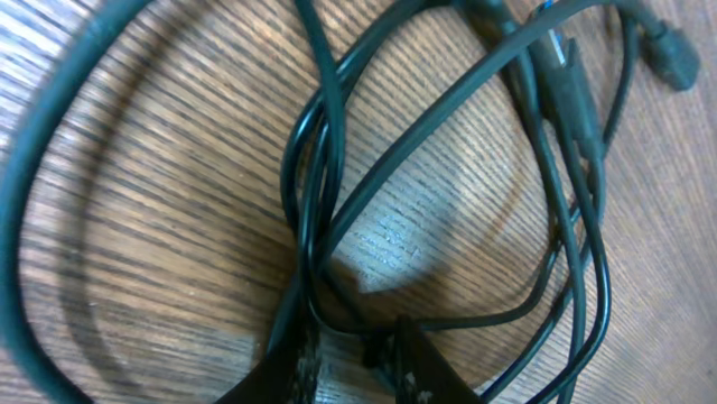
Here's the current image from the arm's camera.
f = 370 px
What's the remaining forward stroke to the small plug @ (x=670, y=56)? Measure in millimeters. No need to be exact. Leave out the unit. 56
I'm trying to aim at the small plug @ (x=670, y=56) — tell me the sideways and up/down shift. Measure in millimeters. No need to be exact. Leave out the unit. Count right and up as positive. (102, 63)
